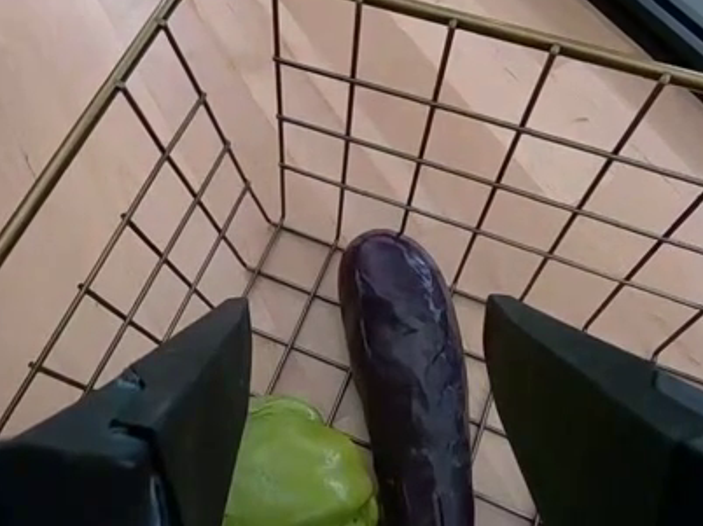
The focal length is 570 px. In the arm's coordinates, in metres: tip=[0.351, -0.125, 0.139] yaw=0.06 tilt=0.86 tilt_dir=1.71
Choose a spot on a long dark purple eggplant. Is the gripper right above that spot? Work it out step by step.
Long dark purple eggplant: at (411, 376)
Where the gripper would land: (362, 421)
Error right in the image: about 0.017 m
Error up in the image: about 0.012 m
Image right, in the arm's axes = (cos(yaw), sin(yaw)) = (cos(0.06), sin(0.06)) = (0.998, 0.060)
Image up, in the arm's axes = (-sin(yaw), cos(yaw)) = (-0.060, 0.998)
Move = error right * image right + error up * image up = 0.017 * (0.998, 0.060) + 0.012 * (-0.060, 0.998) = (0.016, 0.013) m
Target = tip + move = (0.351, -0.125) + (0.016, 0.013) = (0.367, -0.112) m
Distance to move = sqrt(0.016^2 + 0.013^2) = 0.021 m
Lined up (within 0.02 m)? 0.021 >= 0.02, so no
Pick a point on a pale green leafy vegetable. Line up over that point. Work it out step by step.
Pale green leafy vegetable: at (282, 486)
Where the gripper would land: (362, 421)
Error right in the image: about -0.025 m
Error up in the image: about -0.022 m
Image right, in the arm's axes = (cos(yaw), sin(yaw)) = (cos(0.06), sin(0.06)) = (0.998, 0.060)
Image up, in the arm's axes = (-sin(yaw), cos(yaw)) = (-0.060, 0.998)
Move = error right * image right + error up * image up = -0.025 * (0.998, 0.060) + (-0.022) * (-0.060, 0.998) = (-0.024, -0.023) m
Target = tip + move = (0.351, -0.125) + (-0.024, -0.023) = (0.327, -0.148) m
Distance to move = sqrt((-0.024)^2 + (-0.023)^2) = 0.033 m
Already lined up (within 0.02 m)? 0.033 >= 0.02, so no
